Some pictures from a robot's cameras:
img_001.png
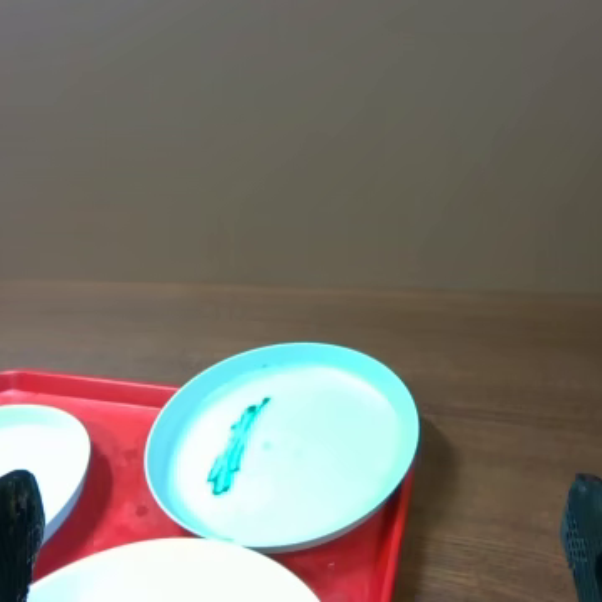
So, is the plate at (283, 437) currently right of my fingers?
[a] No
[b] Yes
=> a
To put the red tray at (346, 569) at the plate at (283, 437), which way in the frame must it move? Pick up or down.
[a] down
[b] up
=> b
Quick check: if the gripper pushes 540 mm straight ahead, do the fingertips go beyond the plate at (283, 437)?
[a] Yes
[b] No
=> a
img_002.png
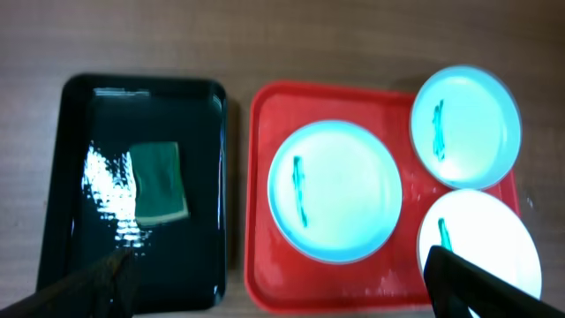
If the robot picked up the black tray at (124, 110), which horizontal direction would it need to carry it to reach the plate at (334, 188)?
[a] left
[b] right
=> b
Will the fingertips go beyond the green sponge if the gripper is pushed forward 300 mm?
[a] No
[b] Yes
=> b
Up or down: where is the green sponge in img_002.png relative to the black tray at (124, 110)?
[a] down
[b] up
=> a
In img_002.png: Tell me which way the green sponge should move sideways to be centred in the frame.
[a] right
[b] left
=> a
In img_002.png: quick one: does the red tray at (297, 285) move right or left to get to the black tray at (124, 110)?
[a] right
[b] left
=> b
